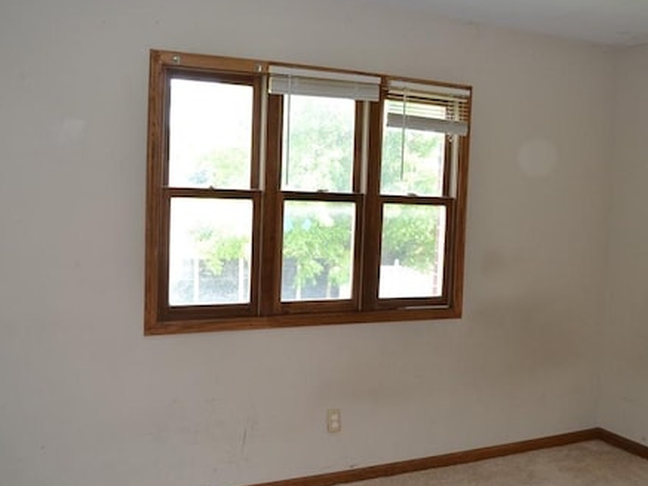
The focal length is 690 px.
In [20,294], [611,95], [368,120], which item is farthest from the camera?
[611,95]

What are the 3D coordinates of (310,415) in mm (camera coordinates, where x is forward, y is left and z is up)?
(3432, 66, -865)

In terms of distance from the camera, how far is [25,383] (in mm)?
2925

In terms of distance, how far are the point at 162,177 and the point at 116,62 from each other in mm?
513

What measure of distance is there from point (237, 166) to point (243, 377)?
100 cm

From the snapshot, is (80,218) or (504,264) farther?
(504,264)

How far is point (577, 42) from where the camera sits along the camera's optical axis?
3.99 meters

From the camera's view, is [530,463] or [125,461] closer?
[125,461]

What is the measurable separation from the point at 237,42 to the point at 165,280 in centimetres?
113

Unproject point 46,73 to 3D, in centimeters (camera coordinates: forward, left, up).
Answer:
(287, 113, 69)

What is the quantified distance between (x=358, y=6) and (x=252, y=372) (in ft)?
6.07

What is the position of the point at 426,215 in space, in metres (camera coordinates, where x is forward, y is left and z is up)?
(3.69, -0.55, 0.15)

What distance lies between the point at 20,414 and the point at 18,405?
39 millimetres

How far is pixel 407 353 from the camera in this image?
364 cm

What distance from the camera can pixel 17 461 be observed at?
2.94 metres

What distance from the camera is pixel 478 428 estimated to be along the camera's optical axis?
387 centimetres

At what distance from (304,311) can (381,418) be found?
74 cm

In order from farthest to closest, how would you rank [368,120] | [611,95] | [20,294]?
[611,95], [368,120], [20,294]

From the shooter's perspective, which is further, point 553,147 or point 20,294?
point 553,147

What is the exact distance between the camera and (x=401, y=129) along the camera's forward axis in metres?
3.53

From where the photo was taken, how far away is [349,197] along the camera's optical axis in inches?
136

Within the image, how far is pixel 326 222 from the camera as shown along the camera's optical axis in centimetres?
344

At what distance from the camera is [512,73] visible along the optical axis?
3.80 m
